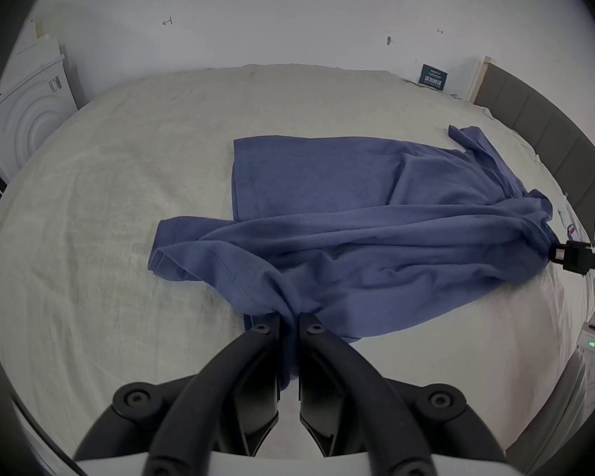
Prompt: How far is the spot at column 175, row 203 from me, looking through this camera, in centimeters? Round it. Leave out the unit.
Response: 20

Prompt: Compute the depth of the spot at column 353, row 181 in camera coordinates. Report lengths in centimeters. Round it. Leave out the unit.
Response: 23

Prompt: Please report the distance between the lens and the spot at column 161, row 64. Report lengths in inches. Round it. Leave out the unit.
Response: 23

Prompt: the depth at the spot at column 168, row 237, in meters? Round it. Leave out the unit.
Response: 0.17

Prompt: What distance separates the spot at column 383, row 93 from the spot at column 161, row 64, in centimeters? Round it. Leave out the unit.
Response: 97

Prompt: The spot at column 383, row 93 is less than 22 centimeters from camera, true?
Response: no

